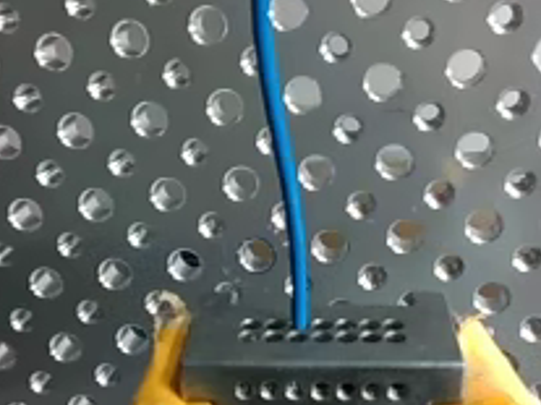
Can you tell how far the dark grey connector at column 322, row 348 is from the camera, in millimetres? Estimated at 112 mm.
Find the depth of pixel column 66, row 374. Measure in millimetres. 230 mm or so.
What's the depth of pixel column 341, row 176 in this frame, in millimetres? Close to 200 mm.
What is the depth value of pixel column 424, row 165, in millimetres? About 196 mm.
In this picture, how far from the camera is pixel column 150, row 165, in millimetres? Its depth is about 208 mm.
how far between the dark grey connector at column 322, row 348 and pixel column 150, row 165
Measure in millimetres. Just about 107 mm.
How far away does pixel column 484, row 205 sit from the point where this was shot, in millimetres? Estimated at 197 mm.
